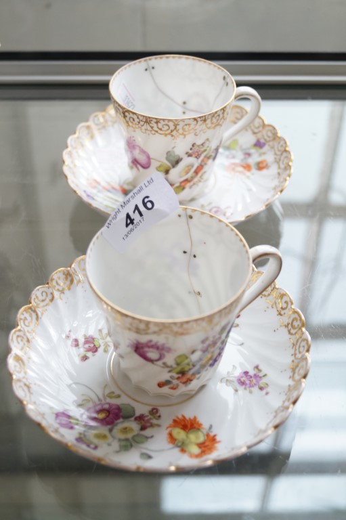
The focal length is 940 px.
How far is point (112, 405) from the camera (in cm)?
39.8
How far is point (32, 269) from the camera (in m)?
0.495
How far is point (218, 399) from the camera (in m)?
0.401
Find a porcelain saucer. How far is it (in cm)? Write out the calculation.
Location: (135, 417)
Endpoints: (9, 370), (300, 395)
Size in pixels = sqrt((300 - 9)**2 + (395 - 370)**2) = 292 px
Real size ~ 12.4 cm
Distance from the camera = focal length * real size / size in pixels = 940 * 12.4 / 292 = 39.9 cm
